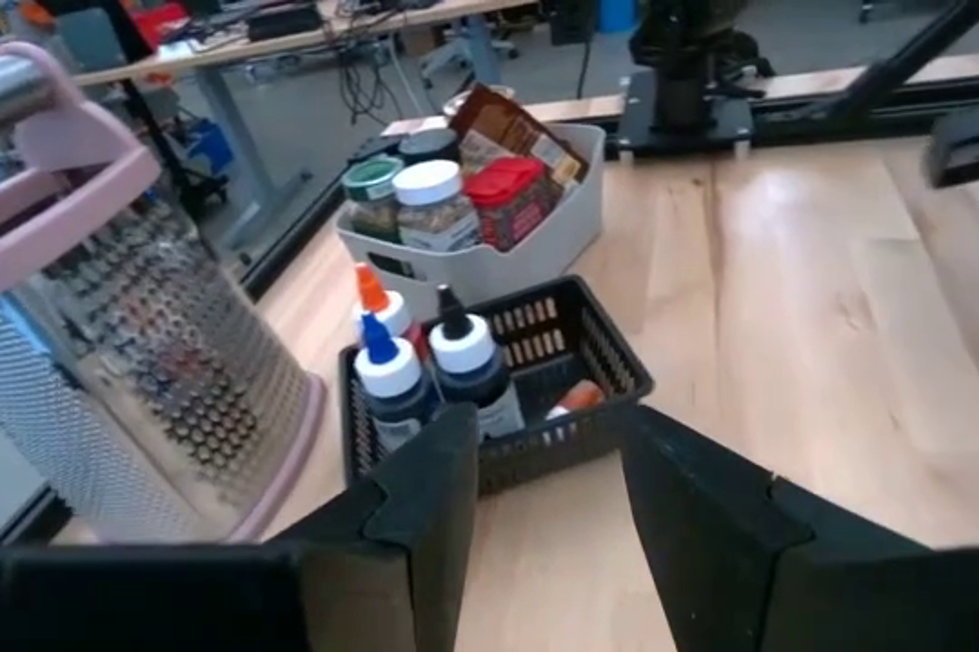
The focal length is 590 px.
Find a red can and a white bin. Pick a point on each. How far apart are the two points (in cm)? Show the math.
Red can: pixel (513, 191), depth ≈ 41.6 cm
White bin: pixel (487, 273), depth ≈ 38.7 cm
Gap in the image plane ≈ 6.3 cm
Depth gap = 41.6 − 38.7 = 2.9 cm
Total distance = √(gap in the image plane² + depth gap²) = √(6.3² + 2.9²) = 6.9 cm
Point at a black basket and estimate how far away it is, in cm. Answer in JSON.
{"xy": [556, 335], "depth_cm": 38.0}
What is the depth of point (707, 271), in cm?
43.1
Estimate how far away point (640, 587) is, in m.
0.27
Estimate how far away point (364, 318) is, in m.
0.26
